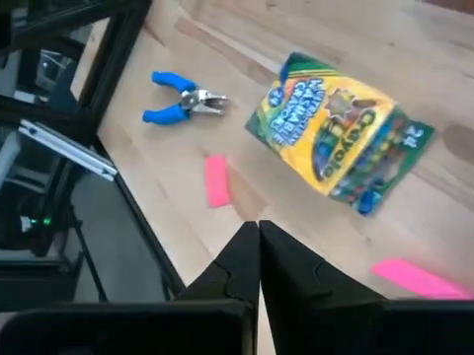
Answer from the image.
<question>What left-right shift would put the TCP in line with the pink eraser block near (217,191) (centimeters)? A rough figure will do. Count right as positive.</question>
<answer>-2</answer>
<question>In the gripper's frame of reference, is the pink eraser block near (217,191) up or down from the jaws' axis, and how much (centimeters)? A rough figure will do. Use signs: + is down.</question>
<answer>7</answer>
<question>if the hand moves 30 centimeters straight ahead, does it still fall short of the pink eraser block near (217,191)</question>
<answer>No.</answer>
